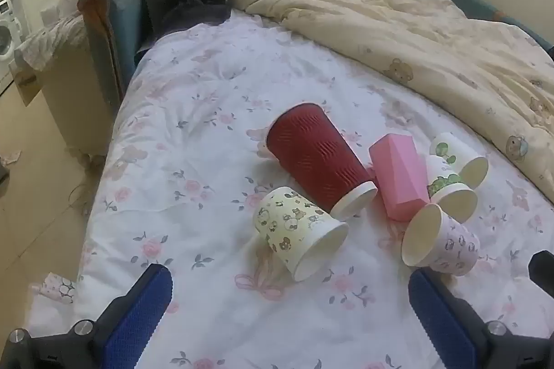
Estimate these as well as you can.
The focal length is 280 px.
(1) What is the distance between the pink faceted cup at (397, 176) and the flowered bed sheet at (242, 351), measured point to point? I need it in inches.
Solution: ~9.6 in
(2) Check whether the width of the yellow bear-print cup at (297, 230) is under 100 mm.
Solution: Yes
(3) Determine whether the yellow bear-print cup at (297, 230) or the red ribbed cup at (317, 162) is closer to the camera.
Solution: The yellow bear-print cup
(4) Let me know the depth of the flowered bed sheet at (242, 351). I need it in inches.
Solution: ~8.1 in
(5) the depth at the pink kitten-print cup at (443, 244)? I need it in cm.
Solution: ~23.9 cm
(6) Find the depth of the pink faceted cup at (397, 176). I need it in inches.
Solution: ~12.1 in
